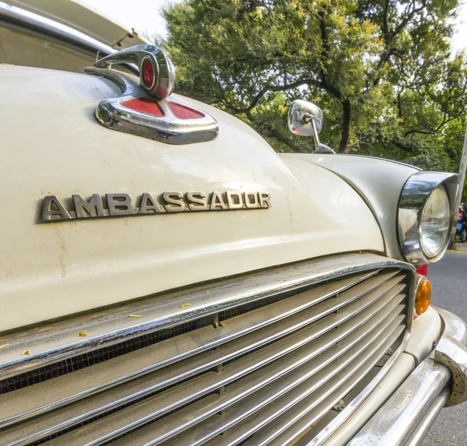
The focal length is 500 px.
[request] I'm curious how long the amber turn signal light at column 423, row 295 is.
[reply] Around 7.6 cm.
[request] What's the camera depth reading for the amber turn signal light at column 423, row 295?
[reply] Around 103.0 cm.
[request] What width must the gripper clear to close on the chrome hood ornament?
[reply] Around 11.7 cm.
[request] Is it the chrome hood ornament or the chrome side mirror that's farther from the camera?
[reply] The chrome side mirror.
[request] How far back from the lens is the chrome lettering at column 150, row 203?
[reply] Around 66.0 cm.
